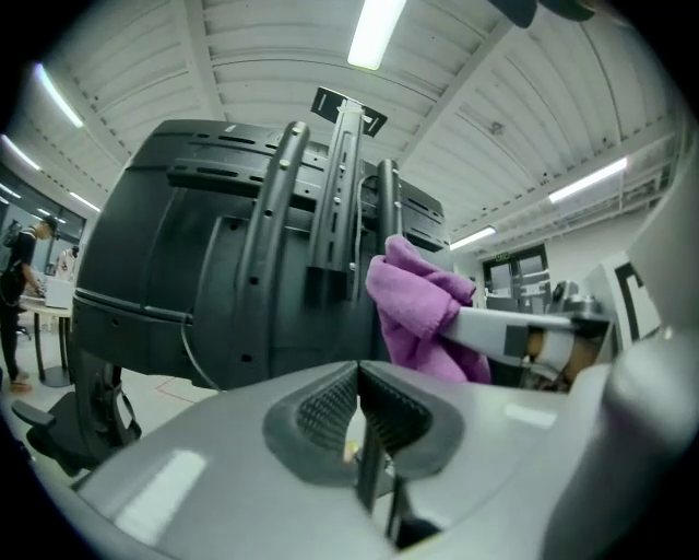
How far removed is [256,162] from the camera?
238mm

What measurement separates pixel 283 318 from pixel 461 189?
2797mm

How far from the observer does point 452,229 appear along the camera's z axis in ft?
10.311

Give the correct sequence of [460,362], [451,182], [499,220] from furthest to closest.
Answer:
[499,220] → [451,182] → [460,362]

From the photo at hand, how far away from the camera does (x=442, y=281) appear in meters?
0.118

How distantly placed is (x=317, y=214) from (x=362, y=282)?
152mm

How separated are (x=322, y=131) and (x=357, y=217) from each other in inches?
69.02

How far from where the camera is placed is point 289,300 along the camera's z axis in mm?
273

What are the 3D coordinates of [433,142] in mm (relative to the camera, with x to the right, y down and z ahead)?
(849, -1460, 1344)

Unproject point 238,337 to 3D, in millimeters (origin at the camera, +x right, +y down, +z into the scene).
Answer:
(-133, 66, 165)

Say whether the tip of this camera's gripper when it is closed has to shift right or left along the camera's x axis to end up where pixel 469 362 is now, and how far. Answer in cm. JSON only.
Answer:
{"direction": "right", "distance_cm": 7.7}

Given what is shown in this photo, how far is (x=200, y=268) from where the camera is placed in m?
0.232

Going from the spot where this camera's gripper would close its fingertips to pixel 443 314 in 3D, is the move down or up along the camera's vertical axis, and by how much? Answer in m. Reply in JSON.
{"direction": "up", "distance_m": 0.031}

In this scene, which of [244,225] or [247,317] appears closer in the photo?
[247,317]

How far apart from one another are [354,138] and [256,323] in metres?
0.455

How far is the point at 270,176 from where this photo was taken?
0.205 m

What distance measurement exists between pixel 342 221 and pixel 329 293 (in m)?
0.134

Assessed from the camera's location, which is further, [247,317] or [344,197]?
[344,197]

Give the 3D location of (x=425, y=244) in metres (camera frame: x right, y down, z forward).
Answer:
(0.195, -0.098, 0.418)

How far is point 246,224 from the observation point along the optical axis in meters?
0.267

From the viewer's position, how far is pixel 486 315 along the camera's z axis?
0.085m

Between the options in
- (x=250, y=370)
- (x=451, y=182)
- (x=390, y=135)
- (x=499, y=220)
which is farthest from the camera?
(x=499, y=220)

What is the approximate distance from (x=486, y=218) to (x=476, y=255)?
1900 millimetres

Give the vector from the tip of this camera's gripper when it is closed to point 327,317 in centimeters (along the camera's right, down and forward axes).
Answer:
(-5.4, 1.3, 18.1)

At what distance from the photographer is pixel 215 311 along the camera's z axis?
22.4 centimetres

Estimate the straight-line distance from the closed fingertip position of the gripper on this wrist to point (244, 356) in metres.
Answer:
0.151
